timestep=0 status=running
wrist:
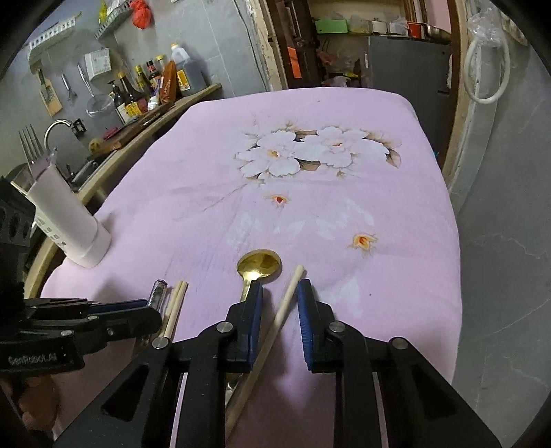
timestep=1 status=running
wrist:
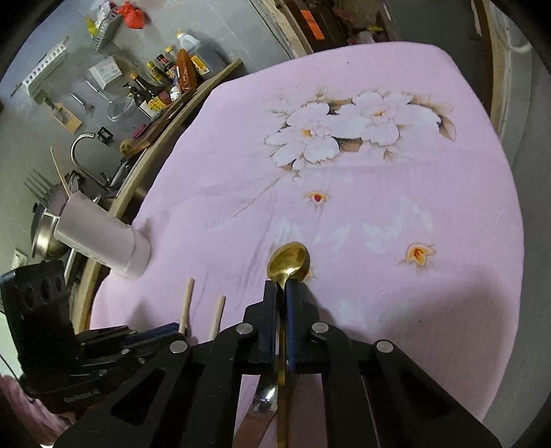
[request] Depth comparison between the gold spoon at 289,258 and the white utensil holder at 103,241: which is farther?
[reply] white utensil holder
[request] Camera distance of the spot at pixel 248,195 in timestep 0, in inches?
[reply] 7.2
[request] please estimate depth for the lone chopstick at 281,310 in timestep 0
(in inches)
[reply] 4.5
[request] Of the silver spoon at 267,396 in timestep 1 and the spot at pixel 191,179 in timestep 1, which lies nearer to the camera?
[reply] silver spoon at 267,396 in timestep 1
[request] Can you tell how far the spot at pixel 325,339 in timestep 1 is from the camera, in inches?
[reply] 2.8
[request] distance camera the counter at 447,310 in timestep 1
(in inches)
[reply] 2.8
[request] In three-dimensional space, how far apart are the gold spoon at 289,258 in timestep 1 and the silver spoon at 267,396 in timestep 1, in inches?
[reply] 3.2
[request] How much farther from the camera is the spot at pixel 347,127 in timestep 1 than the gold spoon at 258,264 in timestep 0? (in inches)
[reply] 1.1
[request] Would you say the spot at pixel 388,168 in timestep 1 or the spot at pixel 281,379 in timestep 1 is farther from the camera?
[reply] spot at pixel 388,168 in timestep 1
